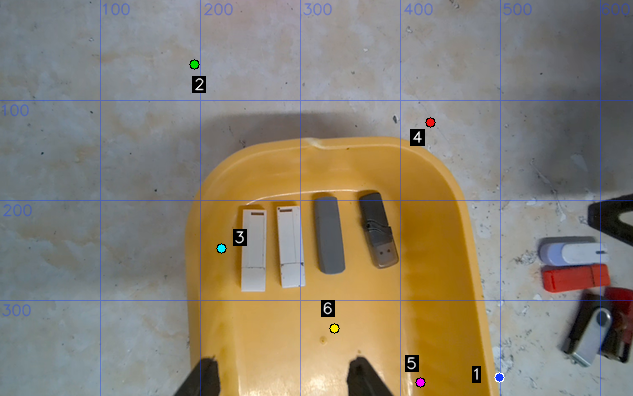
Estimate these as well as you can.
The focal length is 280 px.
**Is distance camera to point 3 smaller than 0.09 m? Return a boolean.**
false

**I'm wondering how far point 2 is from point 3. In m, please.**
0.142 m

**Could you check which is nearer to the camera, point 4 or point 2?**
point 2

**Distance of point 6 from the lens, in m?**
0.213 m

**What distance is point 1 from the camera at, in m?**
0.236 m

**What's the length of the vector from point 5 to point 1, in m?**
0.071 m

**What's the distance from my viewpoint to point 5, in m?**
0.216 m

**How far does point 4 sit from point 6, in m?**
0.183 m

